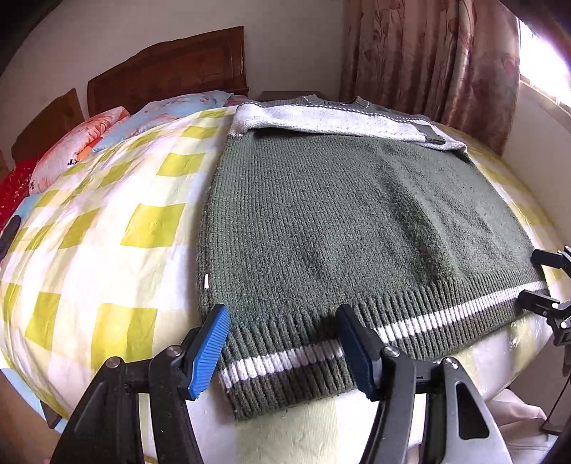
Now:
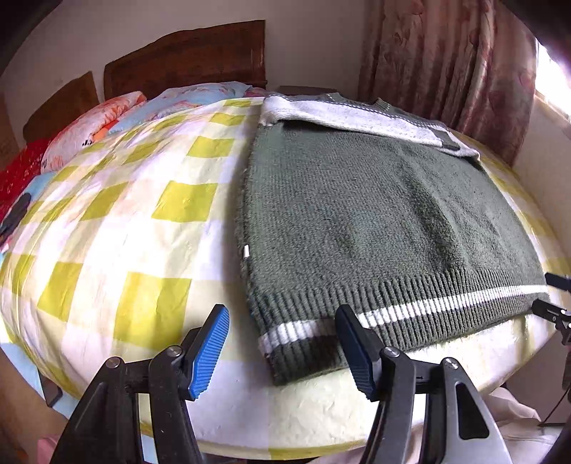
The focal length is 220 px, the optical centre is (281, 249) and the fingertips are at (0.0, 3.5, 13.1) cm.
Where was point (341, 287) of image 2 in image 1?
[309, 312]
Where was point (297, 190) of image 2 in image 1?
[263, 206]
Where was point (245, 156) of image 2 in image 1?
[213, 172]
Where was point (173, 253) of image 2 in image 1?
[141, 281]
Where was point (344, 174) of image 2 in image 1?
[316, 182]
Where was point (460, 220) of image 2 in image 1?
[448, 221]
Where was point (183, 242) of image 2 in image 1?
[150, 269]
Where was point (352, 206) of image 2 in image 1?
[323, 218]
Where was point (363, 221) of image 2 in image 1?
[335, 235]
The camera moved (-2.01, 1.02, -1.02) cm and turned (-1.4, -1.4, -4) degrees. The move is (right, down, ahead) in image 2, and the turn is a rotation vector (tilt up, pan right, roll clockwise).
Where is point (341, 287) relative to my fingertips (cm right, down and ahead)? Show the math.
Same point in image 1: (309, 312)
Lens distortion: small
Without the rotation = (309, 312) rotated by (1.4, 1.4, 4) degrees = (310, 308)
Disparity in x = 310 - 341 = -31 px
Pixels from centre = 310 - 281 = 29 px
Depth = (focal length × move right - pixels from centre × move ahead) / disparity = (220 × (-2.01) - 29 × (-1.02)) / (-31) = (-442.2 - (-29.58)) / (-31) = -412.62 / (-31) = 13.3 cm
Right of the camera ≈ 3.8 cm
Down from the camera ≈ 2.4 cm
From the fingertips = (right, down, depth) - fingertips = (3.8, 2.4, 13.3) - (0.0, 3.5, 13.1) = (3.8, -1.1, 0.2) cm
Would closing now pinch that exact spot? maybe
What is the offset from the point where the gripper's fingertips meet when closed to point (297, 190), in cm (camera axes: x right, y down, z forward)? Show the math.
Same point in image 1: (263, 206)
Lens distortion: small
Without the rotation = (263, 206) rotated by (1.4, 1.4, 4) degrees = (272, 199)
Disparity in x = 272 - 297 = -25 px
Pixels from centre = 272 - 281 = -9 px
Depth = (focal length × move right - pixels from centre × move ahead) / disparity = (220 × (-2.01) - (-9) × (-1.02)) / (-25) = (-442.2 - 9.18) / (-25) = -451.38 / (-25) = 18.1 cm
Right of the camera = (x - centre x) × depth / focal length = (297 - 281) × 18.1 / 220 = 1.3 cm
Down from the camera = (y - centre y) × depth / focal length = (190 - 249) × 18.1 / 220 = -4.9 cm
From the fingertips = (right, down, depth) - fingertips = (1.3, -4.9, 18.1) - (0.0, 3.5, 13.1) = (1.3, -8.4, 5.0) cm
Would closing now pinch that exact spot? no
